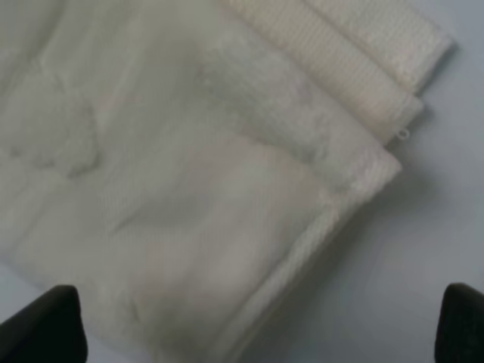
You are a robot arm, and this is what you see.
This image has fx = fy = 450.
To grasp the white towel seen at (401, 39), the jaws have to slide right.
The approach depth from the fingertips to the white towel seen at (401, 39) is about 0.9 in.
